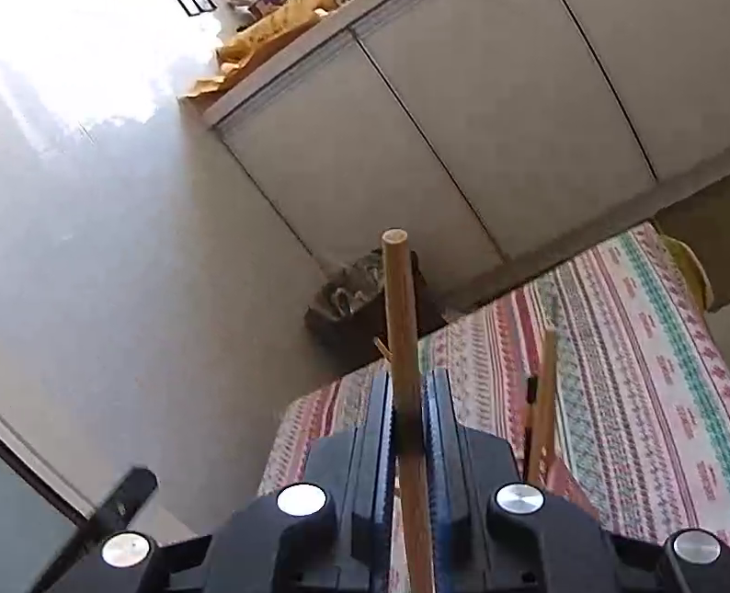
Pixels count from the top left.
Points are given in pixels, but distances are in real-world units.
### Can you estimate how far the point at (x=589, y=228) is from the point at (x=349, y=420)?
786 mm

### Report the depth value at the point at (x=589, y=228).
1244 mm

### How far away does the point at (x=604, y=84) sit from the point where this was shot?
1045 mm

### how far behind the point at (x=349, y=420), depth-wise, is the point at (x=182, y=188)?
307 mm

